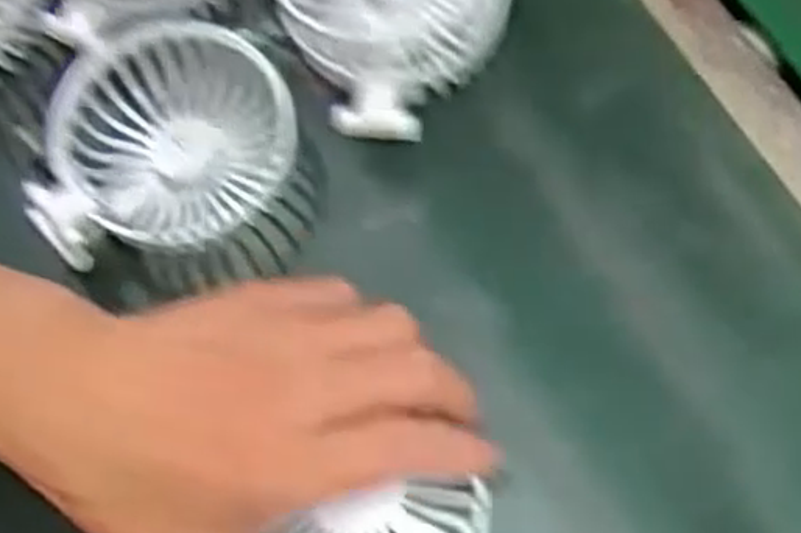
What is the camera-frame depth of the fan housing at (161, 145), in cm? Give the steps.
Edges: (23, 184), (290, 182)
True size across the view ≈ 10.6 cm
Apparent size = sqrt((290 - 23)^2 + (184 - 182)^2) = 267 px
Focal length ≈ 1110 px
Distance from the camera = focal length * true size / apparent size = 1110 * 10.6 / 267 = 44.1 cm
